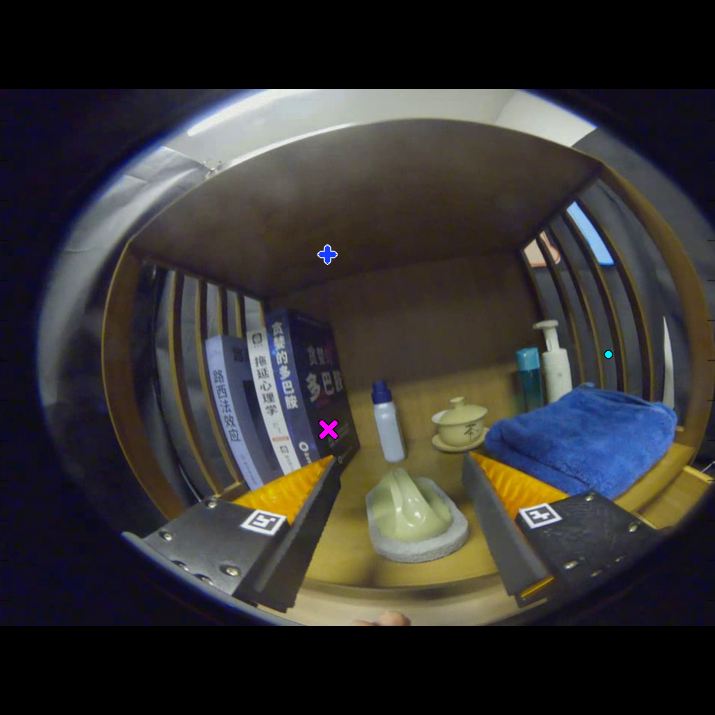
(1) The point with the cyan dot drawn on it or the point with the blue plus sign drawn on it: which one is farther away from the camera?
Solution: point with the blue plus sign drawn on it
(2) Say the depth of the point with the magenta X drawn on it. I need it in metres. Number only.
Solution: 0.327
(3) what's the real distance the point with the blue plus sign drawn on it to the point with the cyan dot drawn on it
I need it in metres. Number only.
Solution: 0.450
